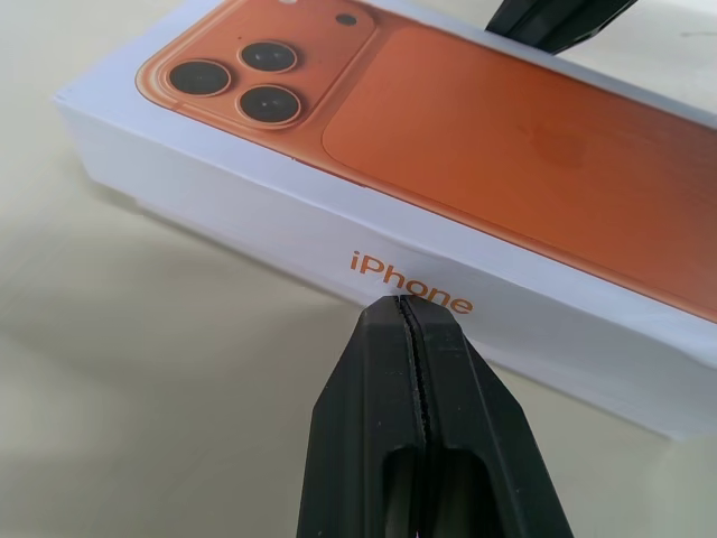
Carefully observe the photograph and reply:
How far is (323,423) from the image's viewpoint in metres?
0.062

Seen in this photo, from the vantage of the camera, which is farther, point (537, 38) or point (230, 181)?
point (537, 38)

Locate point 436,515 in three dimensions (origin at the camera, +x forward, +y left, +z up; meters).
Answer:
(0.061, -0.011, -0.034)

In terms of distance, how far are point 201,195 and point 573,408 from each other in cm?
10.5

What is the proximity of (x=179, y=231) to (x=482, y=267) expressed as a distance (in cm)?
8.4

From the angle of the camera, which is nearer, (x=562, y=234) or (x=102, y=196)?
(x=562, y=234)

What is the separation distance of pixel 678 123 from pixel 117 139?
0.499 feet

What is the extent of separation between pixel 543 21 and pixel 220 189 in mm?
128

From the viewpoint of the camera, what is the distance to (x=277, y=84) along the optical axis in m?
0.108

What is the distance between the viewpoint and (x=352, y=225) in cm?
8.8

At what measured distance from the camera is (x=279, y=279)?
4.70 inches

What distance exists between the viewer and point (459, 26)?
14.0 cm

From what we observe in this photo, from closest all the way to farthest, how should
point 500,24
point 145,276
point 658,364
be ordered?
point 658,364 → point 145,276 → point 500,24

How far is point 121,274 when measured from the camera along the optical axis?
0.118m

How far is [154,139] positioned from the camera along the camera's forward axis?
0.093m

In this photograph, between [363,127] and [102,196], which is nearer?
[363,127]

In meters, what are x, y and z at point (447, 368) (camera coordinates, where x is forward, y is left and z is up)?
(0.066, -0.013, -0.015)

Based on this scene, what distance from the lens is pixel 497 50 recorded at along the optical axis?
13.5cm

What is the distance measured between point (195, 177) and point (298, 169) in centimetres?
2.4

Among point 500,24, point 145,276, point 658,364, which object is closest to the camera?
point 658,364

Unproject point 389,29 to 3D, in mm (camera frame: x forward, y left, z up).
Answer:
(130, -9, 71)

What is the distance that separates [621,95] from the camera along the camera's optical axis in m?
0.132

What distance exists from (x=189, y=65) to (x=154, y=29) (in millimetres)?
19
